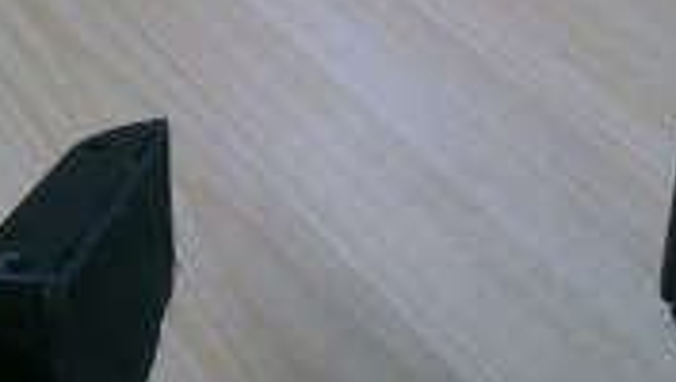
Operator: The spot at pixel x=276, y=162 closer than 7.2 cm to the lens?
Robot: no
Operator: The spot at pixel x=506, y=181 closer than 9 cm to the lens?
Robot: no
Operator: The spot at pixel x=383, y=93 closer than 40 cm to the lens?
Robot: yes
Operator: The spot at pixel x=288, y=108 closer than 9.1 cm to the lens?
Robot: no
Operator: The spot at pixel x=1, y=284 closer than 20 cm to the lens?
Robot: yes
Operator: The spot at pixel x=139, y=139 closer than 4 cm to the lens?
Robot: no
